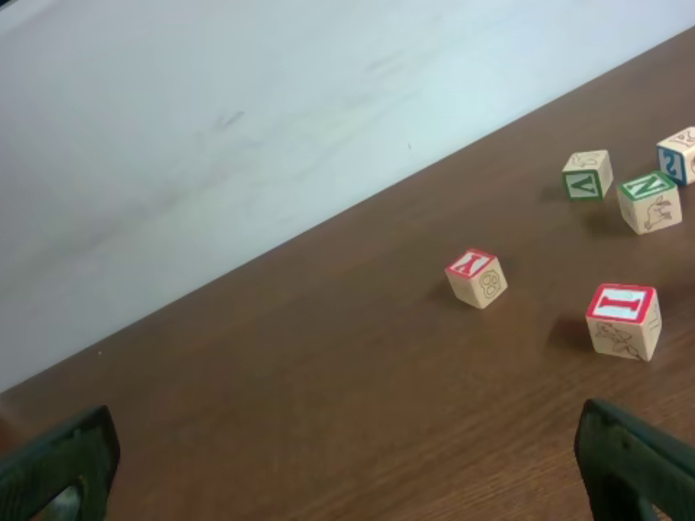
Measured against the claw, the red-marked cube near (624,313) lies right.
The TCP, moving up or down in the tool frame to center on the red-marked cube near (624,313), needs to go 6.9 cm down.
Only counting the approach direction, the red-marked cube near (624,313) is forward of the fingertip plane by 15.2 cm.
